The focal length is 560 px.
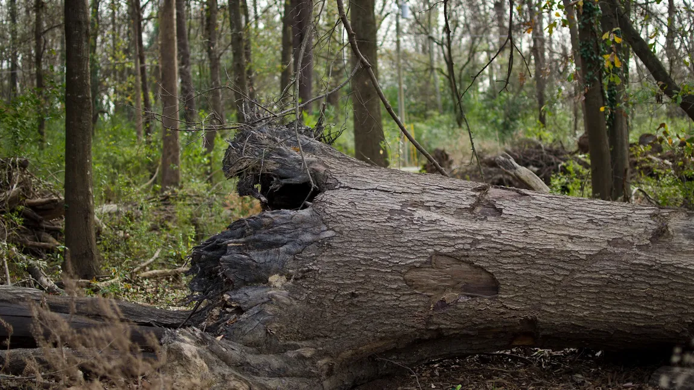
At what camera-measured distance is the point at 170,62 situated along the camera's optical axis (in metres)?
10.6

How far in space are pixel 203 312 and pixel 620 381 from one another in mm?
2914

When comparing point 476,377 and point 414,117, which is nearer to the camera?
point 476,377

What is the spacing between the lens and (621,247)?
377 cm

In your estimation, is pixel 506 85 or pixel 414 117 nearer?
pixel 506 85

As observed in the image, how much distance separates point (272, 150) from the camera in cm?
423

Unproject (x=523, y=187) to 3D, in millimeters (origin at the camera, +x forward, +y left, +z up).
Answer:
(6148, -1946, 80)

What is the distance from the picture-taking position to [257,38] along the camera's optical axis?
17.6m

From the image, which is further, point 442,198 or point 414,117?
point 414,117

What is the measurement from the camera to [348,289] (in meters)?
3.51

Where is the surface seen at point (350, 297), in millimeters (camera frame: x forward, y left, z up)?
(3516, -21, -647)

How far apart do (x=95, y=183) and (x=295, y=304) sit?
5496 millimetres

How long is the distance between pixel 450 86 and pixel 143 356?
887 inches

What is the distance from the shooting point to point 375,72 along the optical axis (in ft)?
30.0

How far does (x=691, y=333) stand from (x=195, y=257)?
339 centimetres

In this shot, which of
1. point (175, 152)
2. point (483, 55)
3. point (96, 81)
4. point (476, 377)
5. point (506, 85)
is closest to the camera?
point (476, 377)

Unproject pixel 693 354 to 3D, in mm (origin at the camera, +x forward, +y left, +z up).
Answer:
(3783, -2351, -1085)

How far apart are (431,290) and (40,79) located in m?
11.5

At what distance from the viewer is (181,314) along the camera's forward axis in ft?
13.1

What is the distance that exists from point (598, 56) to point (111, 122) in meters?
10.4

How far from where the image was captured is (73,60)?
5.50 m

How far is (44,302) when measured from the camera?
3.66 metres

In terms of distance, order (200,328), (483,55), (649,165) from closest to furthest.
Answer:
(200,328)
(649,165)
(483,55)
